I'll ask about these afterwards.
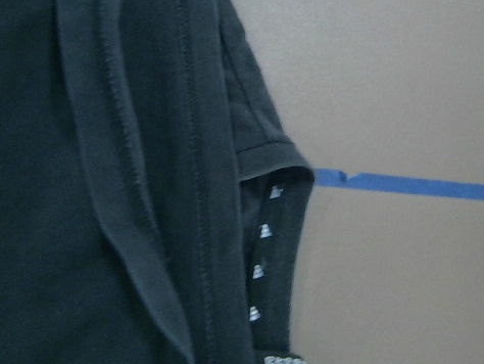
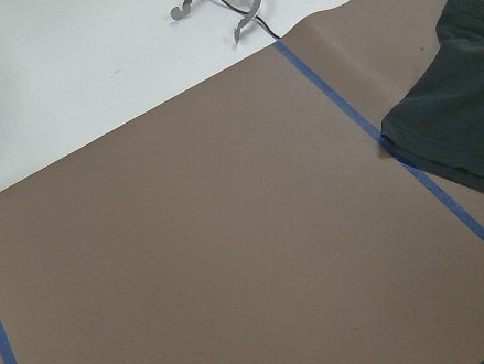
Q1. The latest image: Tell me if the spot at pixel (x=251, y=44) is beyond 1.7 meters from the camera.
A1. No

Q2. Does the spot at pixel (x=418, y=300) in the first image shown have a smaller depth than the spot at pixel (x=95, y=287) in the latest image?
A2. Yes

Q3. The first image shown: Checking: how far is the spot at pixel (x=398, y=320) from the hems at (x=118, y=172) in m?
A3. ~0.164 meters

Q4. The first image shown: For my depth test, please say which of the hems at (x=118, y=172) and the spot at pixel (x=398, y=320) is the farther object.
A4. The spot at pixel (x=398, y=320)

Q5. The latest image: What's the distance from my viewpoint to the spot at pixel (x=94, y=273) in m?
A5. ~0.473 meters

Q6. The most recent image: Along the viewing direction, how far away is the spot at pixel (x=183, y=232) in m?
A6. ~0.489 meters

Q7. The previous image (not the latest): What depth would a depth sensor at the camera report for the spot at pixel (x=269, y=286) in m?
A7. ~0.234 meters

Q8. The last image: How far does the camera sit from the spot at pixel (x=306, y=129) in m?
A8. ~0.542 meters

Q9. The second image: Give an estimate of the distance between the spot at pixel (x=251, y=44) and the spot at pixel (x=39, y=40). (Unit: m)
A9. ~0.344 meters

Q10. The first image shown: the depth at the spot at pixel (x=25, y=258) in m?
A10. ~0.203 meters

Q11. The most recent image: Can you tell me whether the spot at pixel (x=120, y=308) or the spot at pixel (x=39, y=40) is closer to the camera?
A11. The spot at pixel (x=120, y=308)

